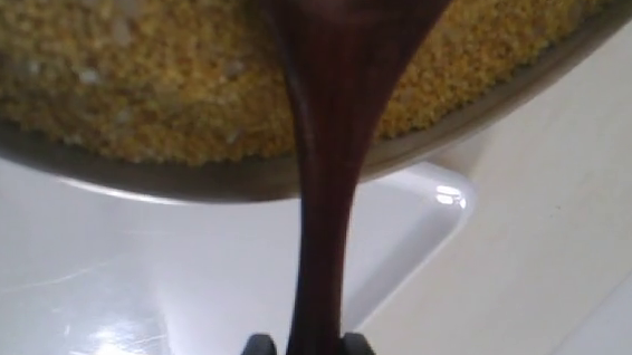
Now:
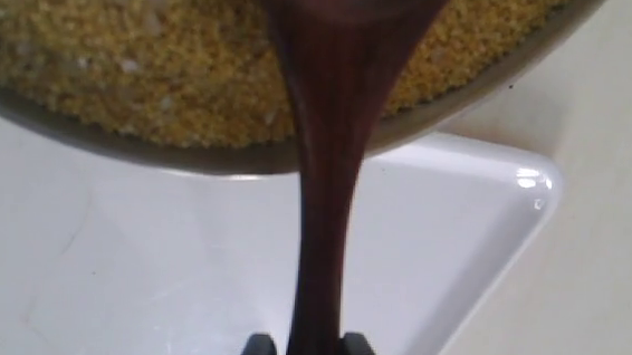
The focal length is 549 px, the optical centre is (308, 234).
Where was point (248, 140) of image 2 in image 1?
[205, 158]
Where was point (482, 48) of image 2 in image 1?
[449, 94]
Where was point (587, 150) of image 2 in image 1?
[501, 171]
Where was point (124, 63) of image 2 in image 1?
[83, 72]
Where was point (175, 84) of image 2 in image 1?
[137, 98]
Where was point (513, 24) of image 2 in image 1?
[481, 74]
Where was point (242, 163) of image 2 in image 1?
[198, 186]
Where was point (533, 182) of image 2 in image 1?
[450, 199]
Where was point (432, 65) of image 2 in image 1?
[399, 104]
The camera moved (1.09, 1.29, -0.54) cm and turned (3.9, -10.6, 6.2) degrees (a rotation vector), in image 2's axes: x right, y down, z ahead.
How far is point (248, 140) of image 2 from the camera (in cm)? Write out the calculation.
Match in image 1: (205, 158)
Lens distortion: small
Corrected for the turn = (205, 158) rotated by (-3.9, 10.6, -6.2) degrees = (303, 203)
Disparity in y = 203 − 140 = 63 px
Pixels from centre = 203 − 234 = -31 px
Depth = (focal length × move down − pixels from centre × move ahead) / disparity = (549 × 1.29 − (-31) × (-0.54)) / 63 = (708.21 − 16.74) / 63 = 691.47 / 63 = 11.0 cm
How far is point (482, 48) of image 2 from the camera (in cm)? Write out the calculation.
Match in image 1: (449, 94)
Lens distortion: small
Corrected for the turn = (449, 94) rotated by (-3.9, 10.6, -6.2) degrees = (545, 105)
Disparity in x = 545 − 482 = 63 px
Pixels from centre = 545 − 308 = 237 px
Depth = (focal length × move right − pixels from centre × move ahead) / disparity = (549 × 1.09 − 237 × (-0.54)) / 63 = (598.41 − (-127.98)) / 63 = 726.39 / 63 = 11.5 cm
